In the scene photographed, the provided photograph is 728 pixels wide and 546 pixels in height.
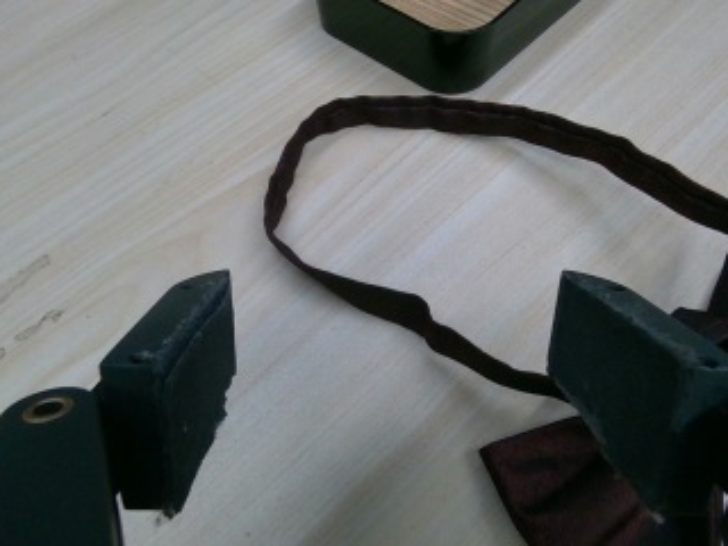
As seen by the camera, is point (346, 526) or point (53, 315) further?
point (53, 315)

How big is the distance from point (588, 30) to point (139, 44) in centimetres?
22.0

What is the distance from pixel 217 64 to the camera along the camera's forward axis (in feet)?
0.779

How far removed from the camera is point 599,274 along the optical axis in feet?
0.556

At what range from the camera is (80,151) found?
0.217 metres

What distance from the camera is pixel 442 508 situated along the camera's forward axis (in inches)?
5.49

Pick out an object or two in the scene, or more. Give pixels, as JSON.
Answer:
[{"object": "looped neck band", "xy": [503, 126]}]

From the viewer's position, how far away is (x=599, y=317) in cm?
8.6

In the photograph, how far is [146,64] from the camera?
24.2 centimetres

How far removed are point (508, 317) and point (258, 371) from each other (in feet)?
0.278

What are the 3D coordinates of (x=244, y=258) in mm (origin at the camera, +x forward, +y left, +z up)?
(183, 45, 6)

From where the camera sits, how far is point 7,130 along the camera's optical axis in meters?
0.228

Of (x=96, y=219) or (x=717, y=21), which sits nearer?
(x=96, y=219)

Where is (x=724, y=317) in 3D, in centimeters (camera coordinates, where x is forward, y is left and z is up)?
(13.1, -9.5, -1.2)

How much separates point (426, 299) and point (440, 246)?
2.1 cm

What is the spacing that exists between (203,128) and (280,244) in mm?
79

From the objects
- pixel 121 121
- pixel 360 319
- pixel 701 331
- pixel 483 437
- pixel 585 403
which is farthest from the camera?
pixel 121 121

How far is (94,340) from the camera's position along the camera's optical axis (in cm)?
17.2
